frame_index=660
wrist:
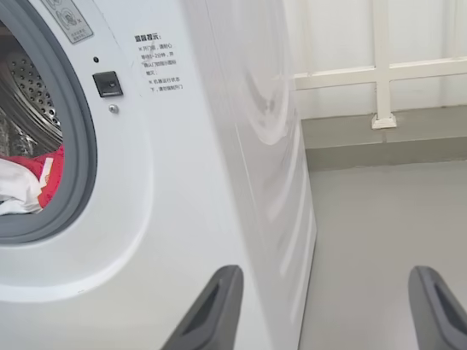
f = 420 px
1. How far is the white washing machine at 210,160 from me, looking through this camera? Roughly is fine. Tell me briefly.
Looks like 40 cm.
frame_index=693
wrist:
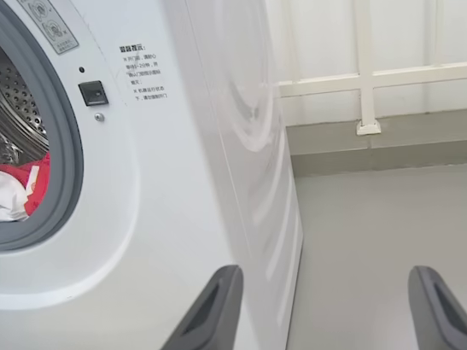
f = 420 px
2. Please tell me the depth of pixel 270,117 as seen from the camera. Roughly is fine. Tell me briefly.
70 cm.
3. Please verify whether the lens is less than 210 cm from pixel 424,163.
yep
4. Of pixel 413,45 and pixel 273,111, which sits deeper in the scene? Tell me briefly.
Pixel 413,45 is the farther one.
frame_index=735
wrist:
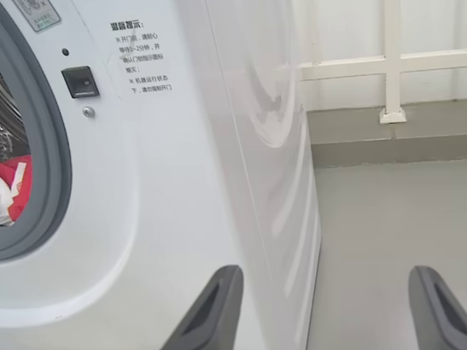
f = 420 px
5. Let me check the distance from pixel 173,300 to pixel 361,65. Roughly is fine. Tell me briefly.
Close to 94 cm.
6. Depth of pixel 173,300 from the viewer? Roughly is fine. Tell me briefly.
About 41 cm from the camera.
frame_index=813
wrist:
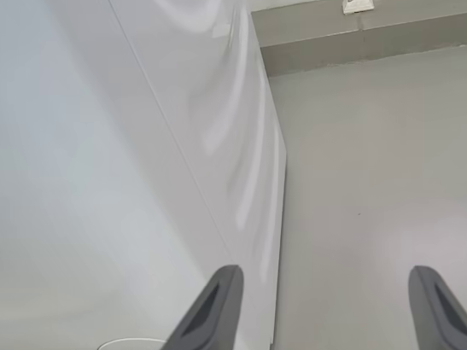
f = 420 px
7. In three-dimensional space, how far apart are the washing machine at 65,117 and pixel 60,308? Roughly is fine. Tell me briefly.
20 cm
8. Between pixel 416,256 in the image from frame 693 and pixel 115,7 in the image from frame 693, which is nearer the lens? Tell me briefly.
Pixel 115,7 in the image from frame 693 sits closer.
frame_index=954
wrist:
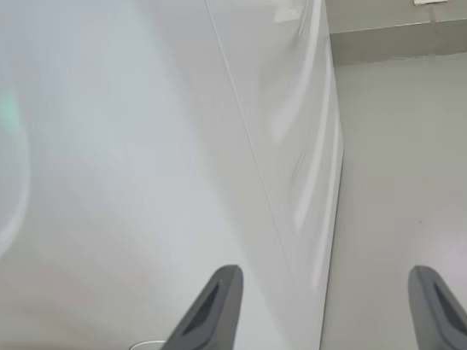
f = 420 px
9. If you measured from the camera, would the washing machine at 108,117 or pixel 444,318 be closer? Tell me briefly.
Pixel 444,318 is closest.
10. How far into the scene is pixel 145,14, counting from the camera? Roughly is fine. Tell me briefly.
Close to 18 cm.
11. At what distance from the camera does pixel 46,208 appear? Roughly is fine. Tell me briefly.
Looks like 27 cm.
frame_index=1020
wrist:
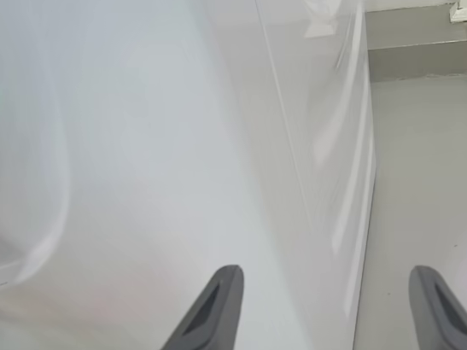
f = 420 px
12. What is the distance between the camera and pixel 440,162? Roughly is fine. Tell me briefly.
Looks like 66 cm.
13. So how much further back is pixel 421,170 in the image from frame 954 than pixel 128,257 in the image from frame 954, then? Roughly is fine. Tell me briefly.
35 cm.
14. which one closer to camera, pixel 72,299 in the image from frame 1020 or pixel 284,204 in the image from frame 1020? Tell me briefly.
Should be pixel 284,204 in the image from frame 1020.
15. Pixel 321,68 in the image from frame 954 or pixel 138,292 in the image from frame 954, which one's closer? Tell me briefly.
Should be pixel 138,292 in the image from frame 954.
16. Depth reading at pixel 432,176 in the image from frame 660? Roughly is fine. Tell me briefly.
That's 107 cm.
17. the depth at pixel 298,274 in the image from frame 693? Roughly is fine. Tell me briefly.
The camera is 84 cm from pixel 298,274 in the image from frame 693.
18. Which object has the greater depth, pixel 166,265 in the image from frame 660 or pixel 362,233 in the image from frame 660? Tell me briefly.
My answer is pixel 362,233 in the image from frame 660.
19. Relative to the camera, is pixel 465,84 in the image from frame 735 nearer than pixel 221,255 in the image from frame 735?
nope
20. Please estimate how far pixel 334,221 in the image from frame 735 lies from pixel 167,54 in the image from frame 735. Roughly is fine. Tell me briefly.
I'd say 70 cm.
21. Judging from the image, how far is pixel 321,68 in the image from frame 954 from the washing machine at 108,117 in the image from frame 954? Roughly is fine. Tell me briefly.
Straight line: 37 cm.
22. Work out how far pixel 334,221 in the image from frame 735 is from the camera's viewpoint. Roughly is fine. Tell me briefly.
Around 92 cm.
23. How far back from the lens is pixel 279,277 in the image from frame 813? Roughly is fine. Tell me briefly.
Roughly 57 cm from the viewpoint.
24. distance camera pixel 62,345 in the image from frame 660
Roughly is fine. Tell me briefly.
It's about 59 cm away.
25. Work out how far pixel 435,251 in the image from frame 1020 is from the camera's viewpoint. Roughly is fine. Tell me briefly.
Pixel 435,251 in the image from frame 1020 sits about 52 cm away.
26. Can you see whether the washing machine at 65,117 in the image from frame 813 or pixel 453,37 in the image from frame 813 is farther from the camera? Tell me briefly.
Probably pixel 453,37 in the image from frame 813.
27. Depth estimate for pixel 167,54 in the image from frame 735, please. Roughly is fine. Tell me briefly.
Estimated at 30 cm.
